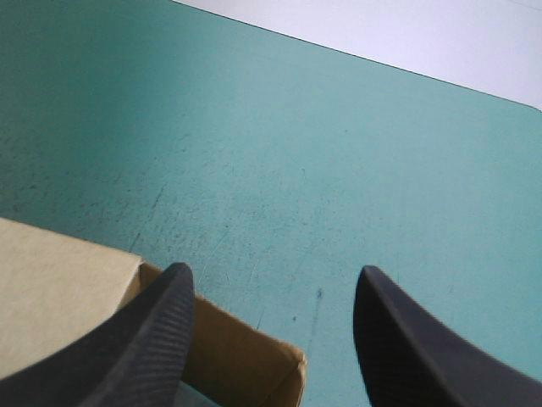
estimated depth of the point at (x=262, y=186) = 47.8 cm
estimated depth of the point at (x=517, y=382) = 6.8 cm
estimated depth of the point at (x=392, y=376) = 9.0 cm
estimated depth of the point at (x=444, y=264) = 47.5 cm
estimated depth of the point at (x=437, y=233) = 49.3 cm
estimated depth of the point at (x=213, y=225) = 44.4 cm
